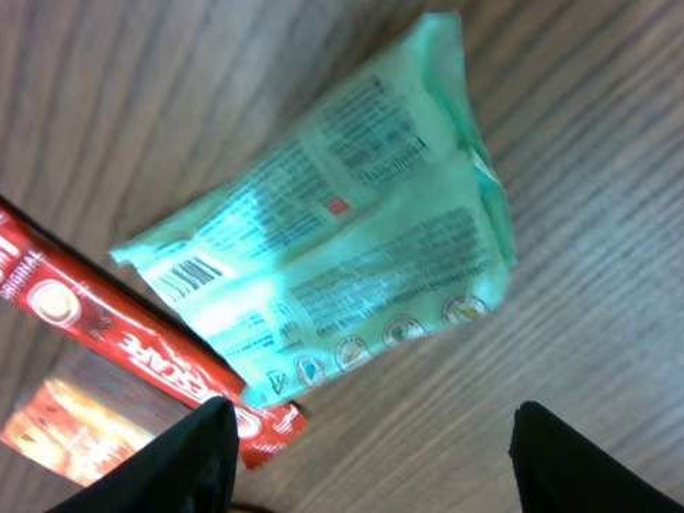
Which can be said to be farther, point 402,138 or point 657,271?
point 657,271

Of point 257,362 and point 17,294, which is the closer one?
point 257,362

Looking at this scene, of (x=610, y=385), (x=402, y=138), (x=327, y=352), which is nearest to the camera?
(x=402, y=138)

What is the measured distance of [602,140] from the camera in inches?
5.18

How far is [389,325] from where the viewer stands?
132mm

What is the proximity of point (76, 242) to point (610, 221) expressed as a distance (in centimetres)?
18.4

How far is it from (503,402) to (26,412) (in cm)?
18.7

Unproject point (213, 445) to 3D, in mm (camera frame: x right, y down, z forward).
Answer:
(-22, 33, 83)

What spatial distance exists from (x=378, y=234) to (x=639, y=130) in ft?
0.275

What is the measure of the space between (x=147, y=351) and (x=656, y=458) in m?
0.218

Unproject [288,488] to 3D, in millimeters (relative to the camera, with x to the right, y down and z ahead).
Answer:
(-26, 113, 229)

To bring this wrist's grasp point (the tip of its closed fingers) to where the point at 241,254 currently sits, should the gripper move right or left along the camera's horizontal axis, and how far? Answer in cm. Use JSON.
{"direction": "left", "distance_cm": 3.8}

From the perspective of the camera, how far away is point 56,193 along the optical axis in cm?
16.3

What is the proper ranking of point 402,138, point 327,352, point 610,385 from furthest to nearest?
point 610,385, point 327,352, point 402,138

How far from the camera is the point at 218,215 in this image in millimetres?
143

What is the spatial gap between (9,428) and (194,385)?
7.5 cm

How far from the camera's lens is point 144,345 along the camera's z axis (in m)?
0.179

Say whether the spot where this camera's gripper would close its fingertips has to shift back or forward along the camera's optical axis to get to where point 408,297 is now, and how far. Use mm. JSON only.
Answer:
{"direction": "forward", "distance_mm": 34}

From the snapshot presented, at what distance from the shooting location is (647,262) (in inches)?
5.84

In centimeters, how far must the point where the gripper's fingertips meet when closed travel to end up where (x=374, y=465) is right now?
13.4

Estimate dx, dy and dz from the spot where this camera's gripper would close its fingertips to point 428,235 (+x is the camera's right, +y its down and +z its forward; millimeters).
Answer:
(15, -40, 26)

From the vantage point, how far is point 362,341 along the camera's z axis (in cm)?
13.6

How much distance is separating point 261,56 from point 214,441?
4.02 inches

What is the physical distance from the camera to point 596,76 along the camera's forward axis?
0.405ft

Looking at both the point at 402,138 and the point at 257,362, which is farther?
the point at 257,362

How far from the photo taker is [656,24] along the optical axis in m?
0.115

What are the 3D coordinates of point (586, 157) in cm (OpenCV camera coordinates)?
(7.5, -3.0, 13.5)
